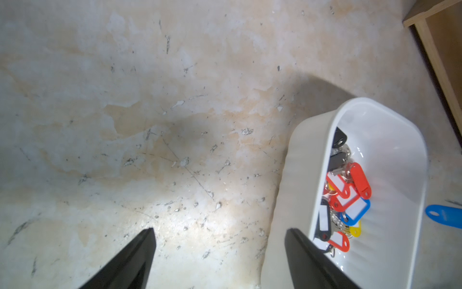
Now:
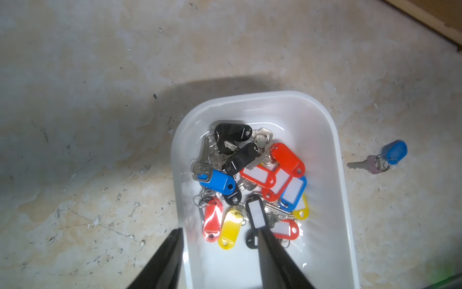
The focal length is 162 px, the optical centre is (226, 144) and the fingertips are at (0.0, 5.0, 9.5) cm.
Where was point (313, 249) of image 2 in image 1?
[353, 266]
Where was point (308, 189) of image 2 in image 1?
[369, 212]
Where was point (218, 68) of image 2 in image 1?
[331, 74]
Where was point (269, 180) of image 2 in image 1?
[345, 191]
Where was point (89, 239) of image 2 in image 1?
[169, 178]
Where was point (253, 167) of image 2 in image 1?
[335, 174]
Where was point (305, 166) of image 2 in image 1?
[372, 191]
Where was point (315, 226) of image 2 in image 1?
[365, 246]
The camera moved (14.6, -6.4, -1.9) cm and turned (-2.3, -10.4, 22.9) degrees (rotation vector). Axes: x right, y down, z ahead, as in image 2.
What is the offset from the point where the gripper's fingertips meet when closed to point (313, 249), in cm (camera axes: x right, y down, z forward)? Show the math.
In image 1: (353, 266)
Lens distortion: small
With the camera's turn undone = (353, 266) rotated by (2.3, 10.4, -22.9) degrees = (452, 205)
Disparity in x = 452 - 313 = 139 px
Pixels from centre = 452 - 226 = 226 px
Depth = (focal length * move right - pixels from centre * move ahead) / disparity = (162 * 14.6 - 226 * (-1.9)) / 139 = (2365.2 - (-429.4)) / 139 = 2794.6 / 139 = 20.1 cm
Right of the camera: about 11.0 cm
Down from the camera: about 12.2 cm
From the fingertips = (right, down, depth) - fingertips = (11.0, 12.2, 20.1) - (0.0, 5.0, 9.5) = (11.0, 7.2, 10.6) cm
If I closed now, would that point be between the fingertips? no
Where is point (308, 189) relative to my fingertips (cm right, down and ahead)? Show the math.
In image 1: (369, 212)
Lens distortion: small
With the camera's turn undone = (369, 212) rotated by (2.3, 10.4, -22.9) degrees = (449, 139)
Disparity in x = 449 - 308 = 141 px
Pixels from centre = 449 - 226 = 223 px
Depth = (focal length * move right - pixels from centre * move ahead) / disparity = (162 * 14.6 - 223 * (-1.9)) / 141 = (2365.2 - (-423.7)) / 141 = 2788.9 / 141 = 19.8 cm
Right of the camera: about 10.2 cm
Down from the camera: about 5.2 cm
From the fingertips = (right, down, depth) - fingertips = (10.2, 5.2, 19.8) - (0.0, 5.0, 9.5) = (10.2, 0.2, 10.3) cm
If I closed now, would that point be between the fingertips? no
